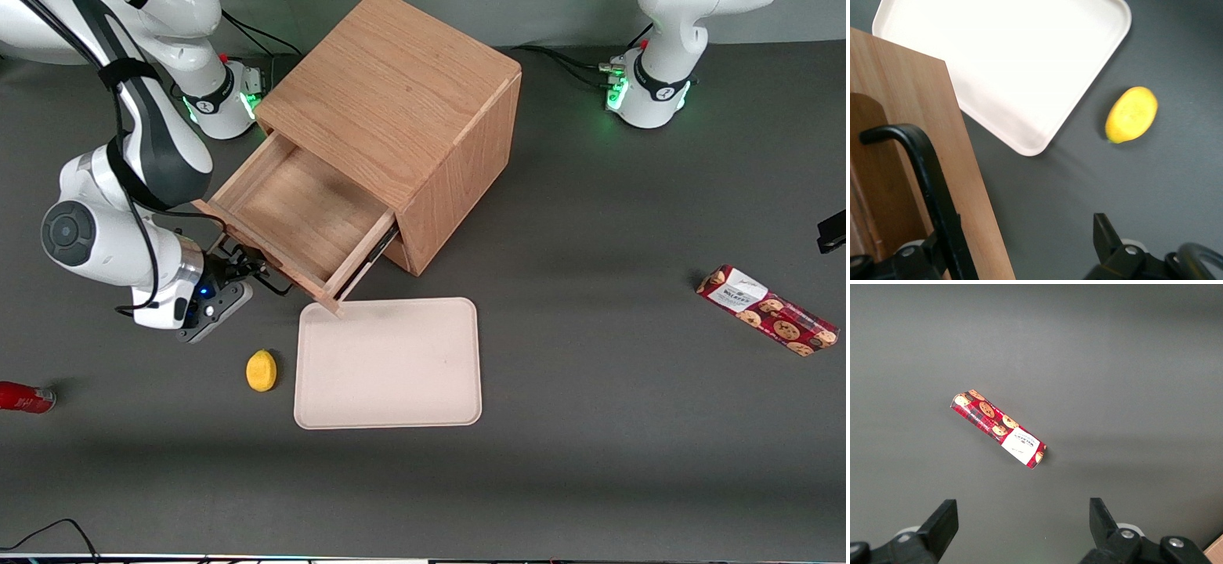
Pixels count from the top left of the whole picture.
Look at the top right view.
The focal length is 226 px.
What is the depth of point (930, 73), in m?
0.207
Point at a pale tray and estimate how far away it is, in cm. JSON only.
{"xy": [1007, 58], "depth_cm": 36.3}
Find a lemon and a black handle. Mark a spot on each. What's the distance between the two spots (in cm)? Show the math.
Lemon: at (1131, 114), depth ≈ 30.2 cm
Black handle: at (925, 175), depth ≈ 11.0 cm
Offset in the image plane ≈ 18.8 cm
Depth offset = 30.2 - 11.0 = 19.2 cm
Total distance = √(offset in the image plane² + depth offset²) = √(18.8² + 19.2²) = 26.9 cm
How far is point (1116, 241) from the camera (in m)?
0.106
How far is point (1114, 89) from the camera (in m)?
0.340
